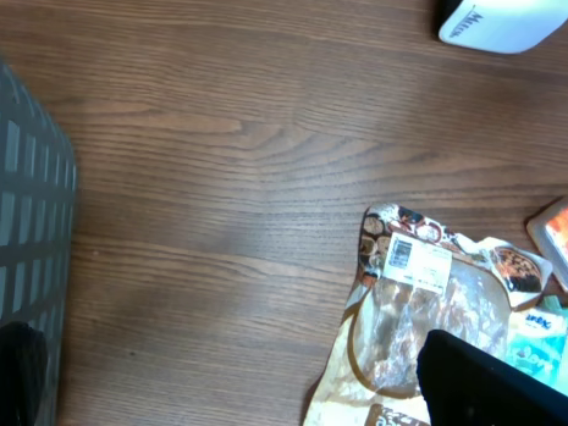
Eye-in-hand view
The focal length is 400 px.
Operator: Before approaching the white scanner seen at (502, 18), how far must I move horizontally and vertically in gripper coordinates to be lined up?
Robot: 229 mm right and 70 mm up
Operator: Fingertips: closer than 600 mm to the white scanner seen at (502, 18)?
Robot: yep
